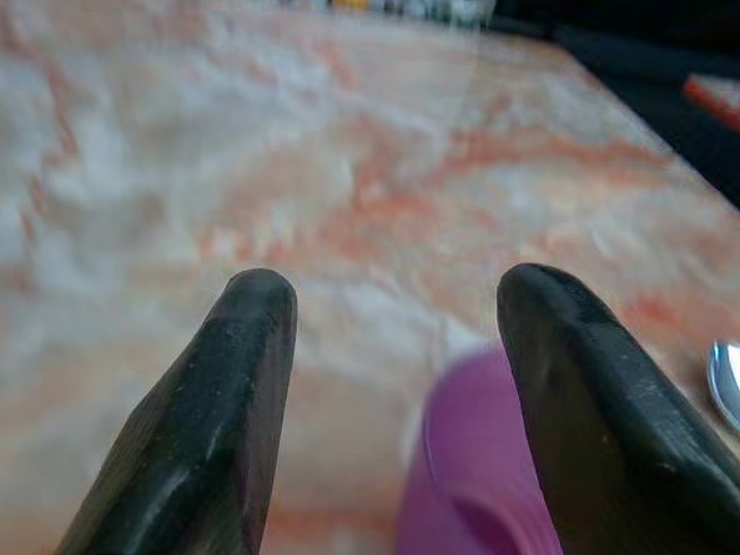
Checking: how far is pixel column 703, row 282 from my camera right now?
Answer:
367 millimeters
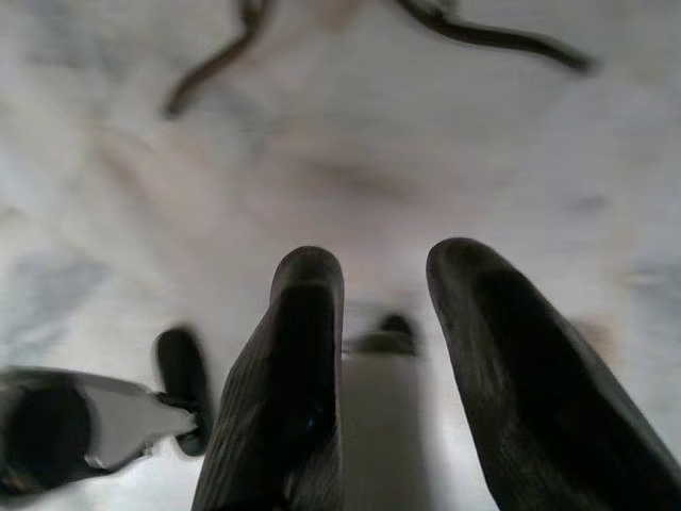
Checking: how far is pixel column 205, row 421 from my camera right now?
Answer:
593 millimeters
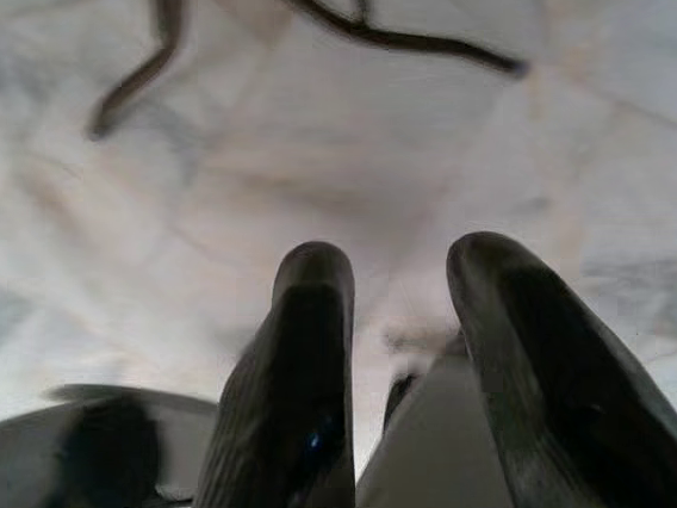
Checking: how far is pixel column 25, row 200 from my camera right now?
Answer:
793 millimeters
